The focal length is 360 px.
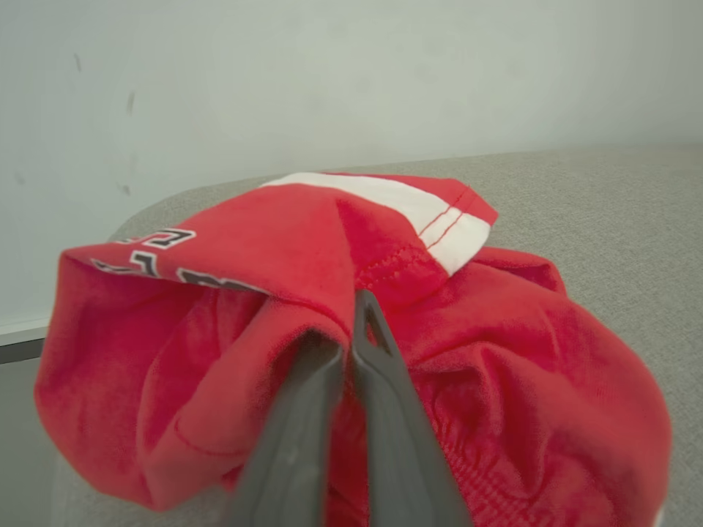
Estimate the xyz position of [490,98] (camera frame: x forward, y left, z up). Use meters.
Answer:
(0.419, -0.163, 0.194)

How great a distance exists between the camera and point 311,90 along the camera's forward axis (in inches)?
14.35

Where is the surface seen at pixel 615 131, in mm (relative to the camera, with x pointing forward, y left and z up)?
(495, -379, 191)

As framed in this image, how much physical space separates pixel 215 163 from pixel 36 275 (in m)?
0.265

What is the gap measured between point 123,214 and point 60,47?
164 mm

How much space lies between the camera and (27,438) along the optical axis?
38.8 cm

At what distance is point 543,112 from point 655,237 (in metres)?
0.284

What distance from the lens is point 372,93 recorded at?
1.251 feet

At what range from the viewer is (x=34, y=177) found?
347 millimetres

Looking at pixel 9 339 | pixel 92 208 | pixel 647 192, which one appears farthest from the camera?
pixel 9 339

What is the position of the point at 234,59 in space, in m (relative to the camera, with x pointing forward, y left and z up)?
(0.329, 0.105, 0.184)

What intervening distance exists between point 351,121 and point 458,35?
136mm

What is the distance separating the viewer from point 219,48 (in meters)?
0.321

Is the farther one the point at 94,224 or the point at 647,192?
the point at 94,224

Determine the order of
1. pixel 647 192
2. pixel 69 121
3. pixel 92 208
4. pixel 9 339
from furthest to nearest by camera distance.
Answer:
pixel 9 339 → pixel 92 208 → pixel 69 121 → pixel 647 192

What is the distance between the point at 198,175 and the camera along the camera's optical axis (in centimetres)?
39.2

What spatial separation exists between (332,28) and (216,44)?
0.340 feet

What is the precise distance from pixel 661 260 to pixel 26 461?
2.069 ft

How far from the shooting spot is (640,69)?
1.431 ft

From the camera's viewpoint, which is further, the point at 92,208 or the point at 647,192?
the point at 92,208

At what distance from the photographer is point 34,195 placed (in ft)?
1.177

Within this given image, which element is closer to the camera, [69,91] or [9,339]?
[69,91]

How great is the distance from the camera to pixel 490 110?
429 millimetres
